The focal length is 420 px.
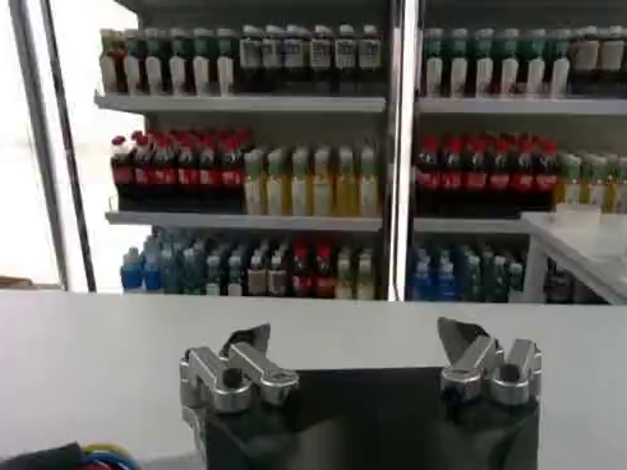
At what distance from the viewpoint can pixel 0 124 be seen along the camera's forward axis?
2098 mm

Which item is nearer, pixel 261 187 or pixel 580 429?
pixel 580 429

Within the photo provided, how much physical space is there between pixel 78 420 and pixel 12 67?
2211 mm

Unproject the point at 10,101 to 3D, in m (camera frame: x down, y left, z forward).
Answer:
(-0.614, 1.389, 2.060)

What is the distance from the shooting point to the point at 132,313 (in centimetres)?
55.9

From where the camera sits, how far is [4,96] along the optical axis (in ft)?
6.755

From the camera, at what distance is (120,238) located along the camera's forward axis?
2.160 metres

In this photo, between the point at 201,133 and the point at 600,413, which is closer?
the point at 600,413

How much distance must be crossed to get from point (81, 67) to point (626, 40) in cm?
210.3

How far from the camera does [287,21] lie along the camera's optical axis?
1531 mm

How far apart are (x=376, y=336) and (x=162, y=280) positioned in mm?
1124

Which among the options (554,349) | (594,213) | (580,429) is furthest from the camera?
(594,213)

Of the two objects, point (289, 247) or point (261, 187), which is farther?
point (289, 247)

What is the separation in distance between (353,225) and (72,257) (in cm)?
160.7

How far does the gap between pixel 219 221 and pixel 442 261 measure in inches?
28.82

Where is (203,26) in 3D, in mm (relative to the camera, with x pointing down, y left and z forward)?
(-757, 395, 1576)

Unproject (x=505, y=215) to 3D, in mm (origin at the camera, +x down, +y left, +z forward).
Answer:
(-62, -595, 1267)

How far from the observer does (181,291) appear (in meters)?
1.455

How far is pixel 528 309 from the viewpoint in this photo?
0.548 metres

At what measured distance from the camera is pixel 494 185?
4.085 ft

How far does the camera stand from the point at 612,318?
51.5 cm

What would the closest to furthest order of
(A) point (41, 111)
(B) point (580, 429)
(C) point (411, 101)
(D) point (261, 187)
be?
1. (B) point (580, 429)
2. (C) point (411, 101)
3. (D) point (261, 187)
4. (A) point (41, 111)

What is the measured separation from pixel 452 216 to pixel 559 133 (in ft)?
2.063
